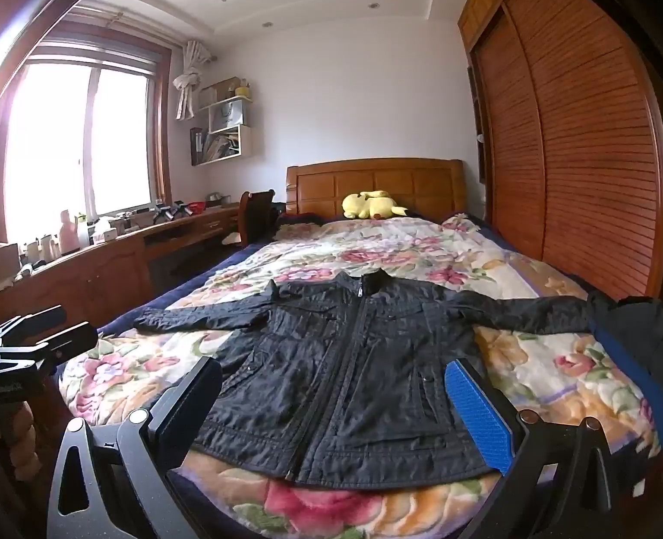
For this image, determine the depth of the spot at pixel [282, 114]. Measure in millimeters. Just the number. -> 1918
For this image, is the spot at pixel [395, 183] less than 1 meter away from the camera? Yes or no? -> No
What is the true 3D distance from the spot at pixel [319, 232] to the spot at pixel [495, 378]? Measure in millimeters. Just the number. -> 1424
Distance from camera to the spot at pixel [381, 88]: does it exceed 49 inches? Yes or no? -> Yes
